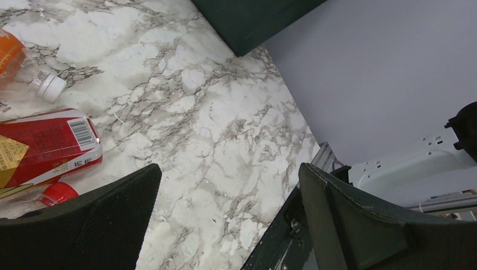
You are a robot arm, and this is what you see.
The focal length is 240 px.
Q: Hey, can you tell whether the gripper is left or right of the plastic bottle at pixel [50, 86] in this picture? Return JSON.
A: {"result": "right"}
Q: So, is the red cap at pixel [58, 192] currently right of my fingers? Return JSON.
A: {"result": false}
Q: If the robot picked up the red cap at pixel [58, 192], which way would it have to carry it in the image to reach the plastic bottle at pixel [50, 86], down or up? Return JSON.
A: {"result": "up"}
